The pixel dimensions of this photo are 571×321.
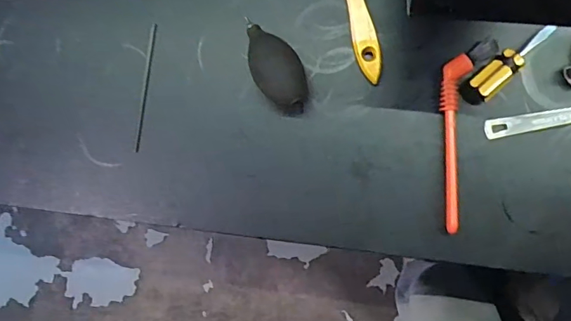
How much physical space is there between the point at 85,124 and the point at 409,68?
29.7 centimetres

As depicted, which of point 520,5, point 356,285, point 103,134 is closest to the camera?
point 520,5

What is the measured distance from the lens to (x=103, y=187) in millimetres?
437

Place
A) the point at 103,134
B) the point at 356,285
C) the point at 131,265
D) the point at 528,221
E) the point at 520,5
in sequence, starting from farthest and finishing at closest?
the point at 131,265 → the point at 356,285 → the point at 103,134 → the point at 528,221 → the point at 520,5

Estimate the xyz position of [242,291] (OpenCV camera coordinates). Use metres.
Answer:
(-0.132, 0.398, 1.388)

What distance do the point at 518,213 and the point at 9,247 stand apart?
5.587ft

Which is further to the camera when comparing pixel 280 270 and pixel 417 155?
pixel 280 270

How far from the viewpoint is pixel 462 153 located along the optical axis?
0.387 metres

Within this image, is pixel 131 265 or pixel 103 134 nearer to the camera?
pixel 103 134

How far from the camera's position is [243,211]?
1.348ft

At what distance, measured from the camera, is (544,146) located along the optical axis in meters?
0.381

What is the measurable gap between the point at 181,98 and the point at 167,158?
57 mm

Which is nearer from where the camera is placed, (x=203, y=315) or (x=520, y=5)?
(x=520, y=5)

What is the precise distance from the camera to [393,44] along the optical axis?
0.391m

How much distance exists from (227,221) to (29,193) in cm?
19.6

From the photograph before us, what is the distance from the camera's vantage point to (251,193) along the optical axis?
0.415 metres

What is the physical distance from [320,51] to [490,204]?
195 millimetres

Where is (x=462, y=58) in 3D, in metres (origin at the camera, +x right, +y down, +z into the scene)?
(0.145, -0.084, 0.375)

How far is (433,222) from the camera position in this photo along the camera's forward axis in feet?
1.265

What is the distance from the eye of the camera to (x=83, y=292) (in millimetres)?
1478

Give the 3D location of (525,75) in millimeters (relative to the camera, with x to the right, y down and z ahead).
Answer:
(199, -70, 379)

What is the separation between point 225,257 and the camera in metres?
1.412

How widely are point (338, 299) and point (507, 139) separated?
104.0cm
